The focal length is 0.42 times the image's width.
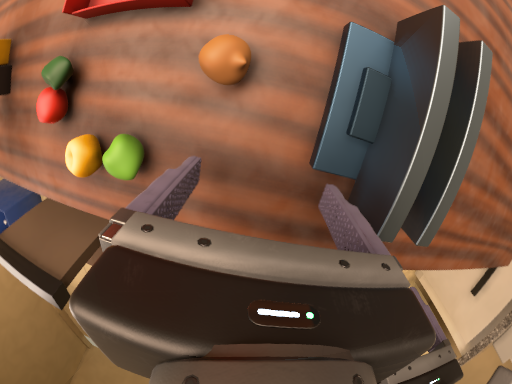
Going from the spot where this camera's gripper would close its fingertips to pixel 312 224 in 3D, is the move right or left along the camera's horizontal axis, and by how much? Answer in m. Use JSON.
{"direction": "right", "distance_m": 0.059}

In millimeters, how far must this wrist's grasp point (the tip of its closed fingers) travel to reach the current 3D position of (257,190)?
36

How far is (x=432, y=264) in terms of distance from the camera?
0.274m

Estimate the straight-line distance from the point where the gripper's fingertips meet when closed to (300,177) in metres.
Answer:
0.049

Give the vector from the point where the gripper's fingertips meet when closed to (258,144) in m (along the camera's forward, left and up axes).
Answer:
(0.015, 0.003, 0.037)

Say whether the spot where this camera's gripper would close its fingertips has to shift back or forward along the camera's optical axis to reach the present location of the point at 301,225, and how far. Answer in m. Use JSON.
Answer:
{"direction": "forward", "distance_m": 0.053}

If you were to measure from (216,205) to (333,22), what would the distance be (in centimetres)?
22.2

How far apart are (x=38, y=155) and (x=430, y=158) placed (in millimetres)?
465

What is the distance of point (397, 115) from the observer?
0.134 meters

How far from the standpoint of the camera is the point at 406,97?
12.3 cm

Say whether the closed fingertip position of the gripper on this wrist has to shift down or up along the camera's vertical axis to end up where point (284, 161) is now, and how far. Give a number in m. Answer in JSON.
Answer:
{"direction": "up", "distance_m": 0.022}

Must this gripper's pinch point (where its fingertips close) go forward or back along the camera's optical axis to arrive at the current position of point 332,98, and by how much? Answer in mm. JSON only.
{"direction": "back", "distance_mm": 22}

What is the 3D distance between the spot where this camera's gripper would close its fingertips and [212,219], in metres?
0.085

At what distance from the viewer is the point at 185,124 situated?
0.192m

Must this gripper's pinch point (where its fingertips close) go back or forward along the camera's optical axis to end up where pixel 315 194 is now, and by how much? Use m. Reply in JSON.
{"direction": "forward", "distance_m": 0.036}

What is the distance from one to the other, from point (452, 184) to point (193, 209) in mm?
255

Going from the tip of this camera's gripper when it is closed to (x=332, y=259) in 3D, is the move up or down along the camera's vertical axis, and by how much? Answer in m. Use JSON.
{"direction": "down", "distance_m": 0.033}

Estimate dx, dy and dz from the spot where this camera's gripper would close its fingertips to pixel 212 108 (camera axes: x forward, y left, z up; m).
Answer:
(0.000, 0.046, 0.070)

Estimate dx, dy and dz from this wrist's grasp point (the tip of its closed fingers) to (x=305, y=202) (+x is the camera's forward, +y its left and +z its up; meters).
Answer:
(0.040, -0.047, -0.019)

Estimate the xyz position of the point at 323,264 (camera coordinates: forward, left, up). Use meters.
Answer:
(0.069, -0.023, -0.025)
